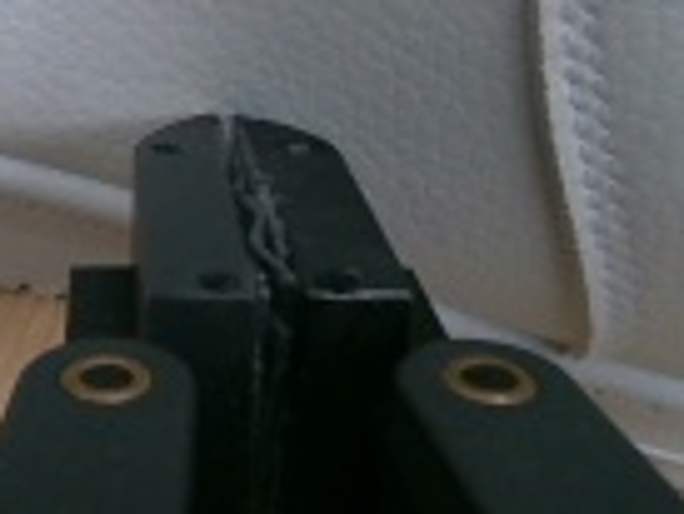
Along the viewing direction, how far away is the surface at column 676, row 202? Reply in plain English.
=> Looks like 10 centimeters.
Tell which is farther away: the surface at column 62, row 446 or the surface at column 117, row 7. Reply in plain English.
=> That would be the surface at column 117, row 7.
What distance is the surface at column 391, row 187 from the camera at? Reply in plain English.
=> About 11 centimeters.
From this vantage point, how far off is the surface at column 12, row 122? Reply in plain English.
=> 10 centimeters.
